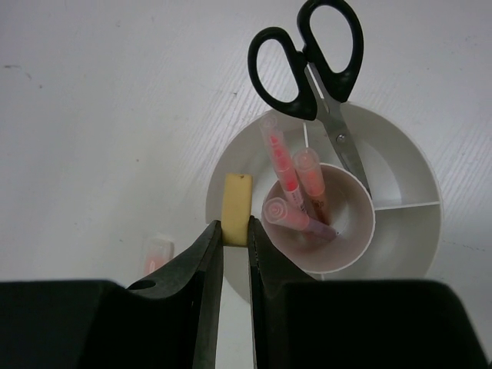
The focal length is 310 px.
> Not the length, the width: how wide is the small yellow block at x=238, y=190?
1.3cm
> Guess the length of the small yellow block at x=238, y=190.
3.2cm
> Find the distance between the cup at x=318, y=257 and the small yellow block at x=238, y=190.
9.1cm
